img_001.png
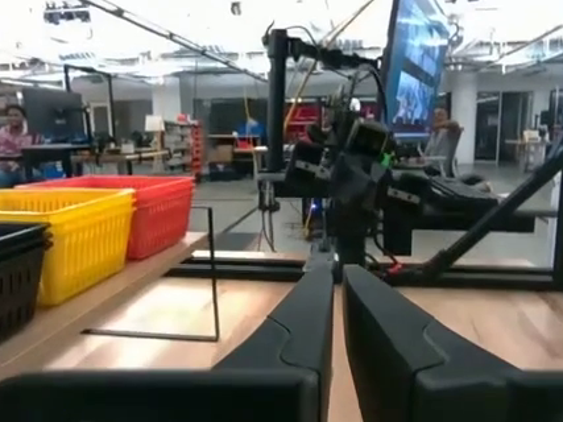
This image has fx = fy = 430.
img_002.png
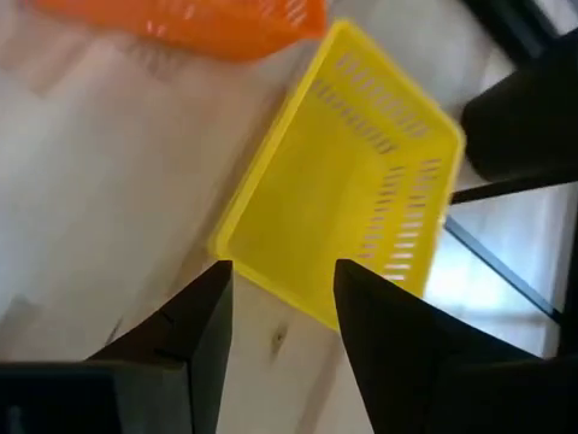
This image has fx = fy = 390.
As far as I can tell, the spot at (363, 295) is 86 millimetres from the camera.
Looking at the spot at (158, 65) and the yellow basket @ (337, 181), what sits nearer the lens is the spot at (158, 65).
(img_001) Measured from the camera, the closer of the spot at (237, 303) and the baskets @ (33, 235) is the baskets @ (33, 235).
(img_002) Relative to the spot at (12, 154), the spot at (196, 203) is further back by 45 millimetres.
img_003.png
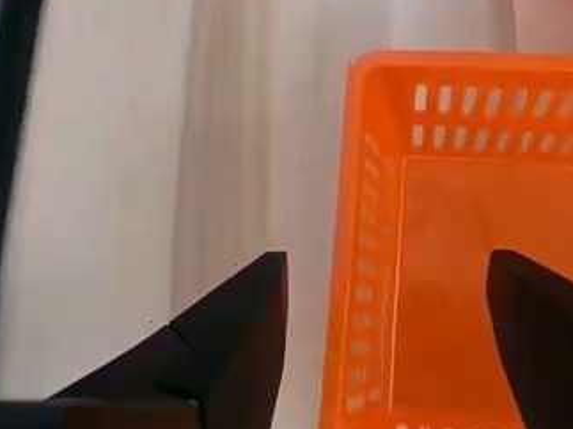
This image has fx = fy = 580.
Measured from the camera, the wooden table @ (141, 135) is 223 millimetres away.
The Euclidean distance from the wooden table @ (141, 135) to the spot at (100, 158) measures 17 millimetres.
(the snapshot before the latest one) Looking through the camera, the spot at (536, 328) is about 369 millimetres away.
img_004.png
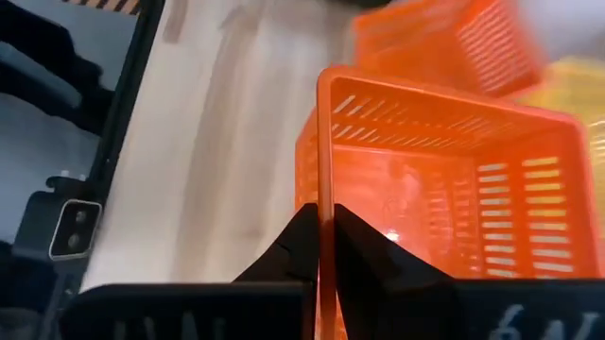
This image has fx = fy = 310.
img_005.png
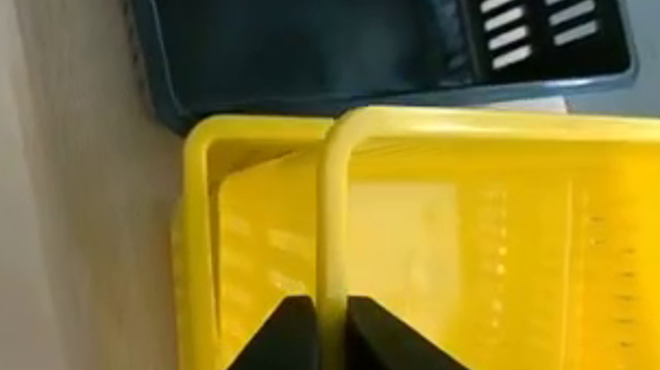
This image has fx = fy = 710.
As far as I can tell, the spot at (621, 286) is 184 millimetres from the camera.
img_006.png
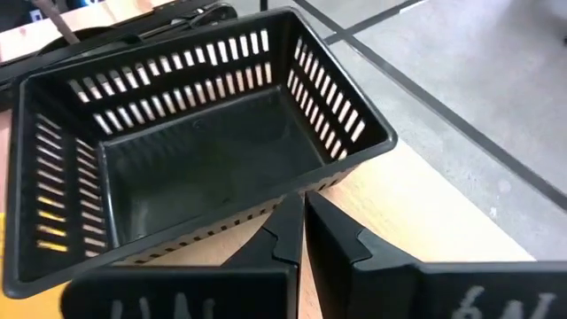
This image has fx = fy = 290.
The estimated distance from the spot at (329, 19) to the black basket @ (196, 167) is 1832 millimetres.
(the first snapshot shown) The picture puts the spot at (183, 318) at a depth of 612 millimetres.
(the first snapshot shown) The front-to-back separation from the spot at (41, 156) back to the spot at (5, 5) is 902 millimetres.
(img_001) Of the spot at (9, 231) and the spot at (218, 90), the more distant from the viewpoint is the spot at (218, 90).
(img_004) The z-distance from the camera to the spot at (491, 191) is 191 millimetres.
